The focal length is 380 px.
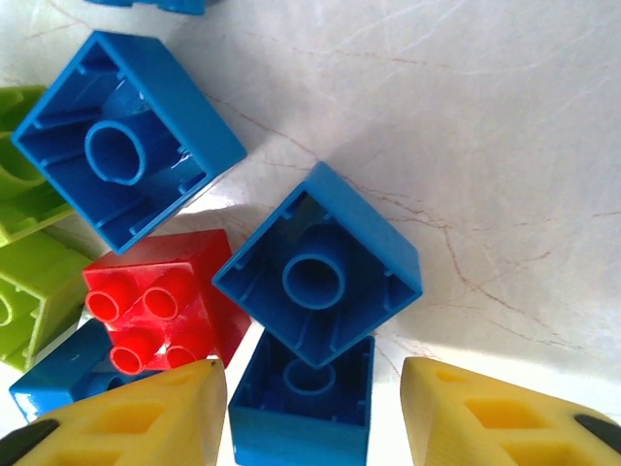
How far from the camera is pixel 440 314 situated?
3.89 inches

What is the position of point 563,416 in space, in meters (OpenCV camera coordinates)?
(0.043, 0.030, 0.062)

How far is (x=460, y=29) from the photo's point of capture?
7.3cm

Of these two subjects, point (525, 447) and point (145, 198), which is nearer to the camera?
point (525, 447)

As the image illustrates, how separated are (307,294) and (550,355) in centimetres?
6.7

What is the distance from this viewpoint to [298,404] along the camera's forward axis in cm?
9.1

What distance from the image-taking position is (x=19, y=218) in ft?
0.274

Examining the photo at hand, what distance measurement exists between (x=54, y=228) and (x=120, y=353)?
0.147 ft

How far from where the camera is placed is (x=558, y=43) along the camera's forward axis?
0.071 metres

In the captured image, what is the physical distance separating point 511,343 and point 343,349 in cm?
4.8

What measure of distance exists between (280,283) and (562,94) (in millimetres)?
72

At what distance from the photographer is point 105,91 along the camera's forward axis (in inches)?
3.23

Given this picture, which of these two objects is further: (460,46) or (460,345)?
(460,345)

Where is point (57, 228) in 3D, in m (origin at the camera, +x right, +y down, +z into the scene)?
(-0.074, -0.002, 0.112)

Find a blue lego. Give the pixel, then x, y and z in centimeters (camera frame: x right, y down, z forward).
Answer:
(297, 427), at (-0.2, 4.3, 8.5)

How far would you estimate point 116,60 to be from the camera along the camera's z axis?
6.6 cm

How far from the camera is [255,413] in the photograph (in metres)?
0.086

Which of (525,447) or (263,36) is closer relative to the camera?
(525,447)
